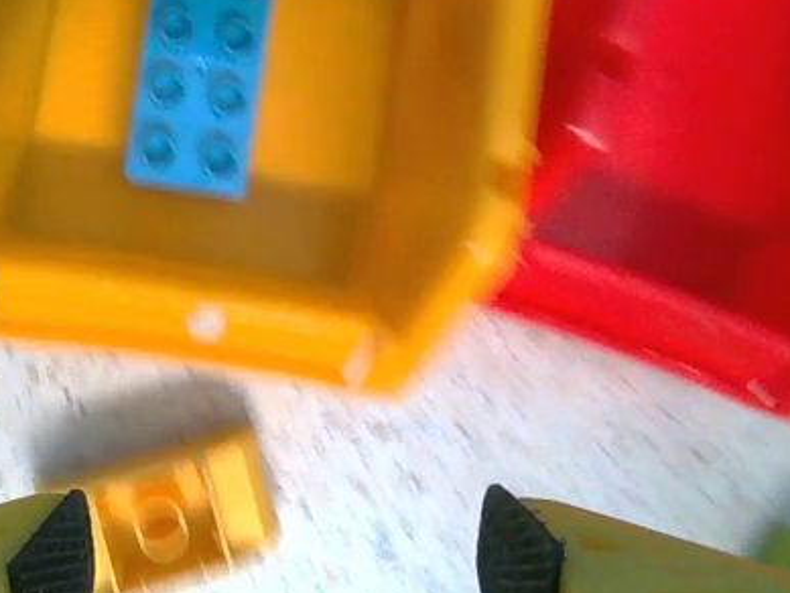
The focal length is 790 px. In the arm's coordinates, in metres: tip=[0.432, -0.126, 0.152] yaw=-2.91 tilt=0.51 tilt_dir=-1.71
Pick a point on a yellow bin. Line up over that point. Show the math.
Yellow bin: at (218, 305)
Spot straight below the gripper: (197, 364)
Error right in the picture ≈ 0.001 m
Error up in the picture ≈ 0.021 m
Picture right, in the arm's axes = (cos(yaw), sin(yaw)) = (cos(-2.91), sin(-2.91)) = (-0.973, -0.230)
Picture up, in the arm's axes = (-sin(yaw), cos(yaw)) = (0.230, -0.973)
Move = error right · picture right + error up · picture up = 0.001 · (-0.973, -0.230) + 0.021 · (0.230, -0.973) = (0.004, -0.021) m
Goal = tip + move = (0.432, -0.126) + (0.004, -0.021) = (0.436, -0.147) m
Distance to move = √(0.004² + (-0.021)²) = 0.021 m
Lined up before moving (within 0.02 m)? 0.021 ≥ 0.02, so no
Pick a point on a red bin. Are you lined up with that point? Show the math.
Red bin: at (726, 66)
Spot straight below the gripper: (197, 364)
Error right in the picture ≈ 0.167 m
Error up in the picture ≈ 0.092 m
Picture right, in the arm's axes = (cos(yaw), sin(yaw)) = (cos(-2.91), sin(-2.91)) = (-0.973, -0.230)
Picture up, in the arm's axes = (-sin(yaw), cos(yaw)) = (0.230, -0.973)
Move = error right · picture right + error up · picture up = 0.167 · (-0.973, -0.230) + 0.092 · (0.230, -0.973) = (-0.141, -0.128) m
Goal = tip + move = (0.432, -0.126) + (-0.141, -0.128) = (0.291, -0.254) m
Distance to move = √((-0.141)² + (-0.128)²) = 0.190 m
Lined up (within 0.02 m)? 0.190 ≥ 0.02, so no
